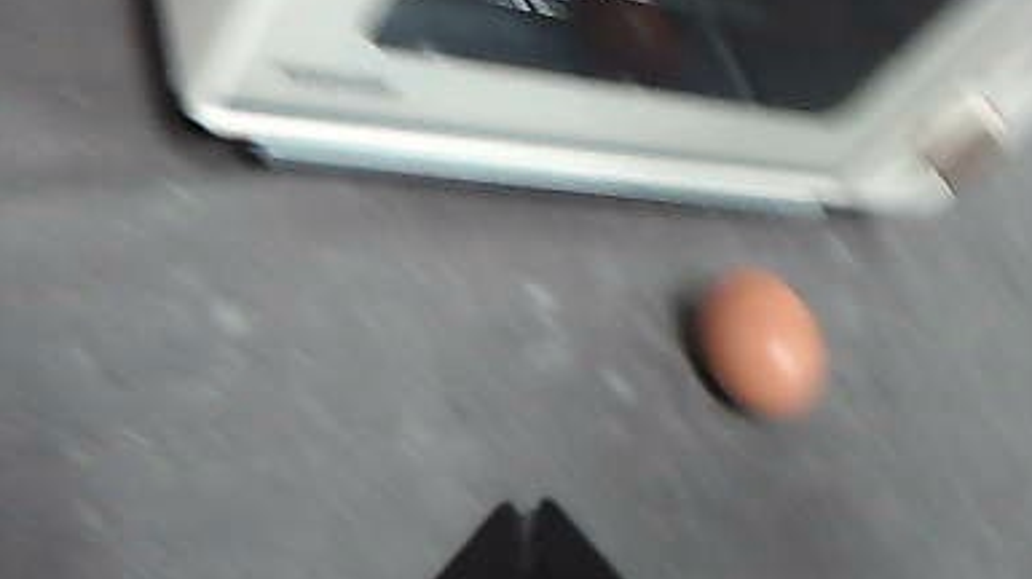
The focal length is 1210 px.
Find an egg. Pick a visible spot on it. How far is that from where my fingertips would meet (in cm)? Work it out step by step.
Where the fingertips would meet: at (539, 534), depth ≈ 12.3 cm
Egg: at (762, 344), depth ≈ 46.7 cm
Ahead = object depth − fingertip depth = 46.7 − 12.3 = 34.4 cm
Right of the fingertips ≈ 8.8 cm
Down from the fingertips ≈ 1.0 cm
Straight-line distance = √(ahead² + right² + down²) = √(34.4² + 8.8² + 1.0²) = 35.5 cm
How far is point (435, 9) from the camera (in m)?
0.377
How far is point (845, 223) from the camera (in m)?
0.598
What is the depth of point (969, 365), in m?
0.575
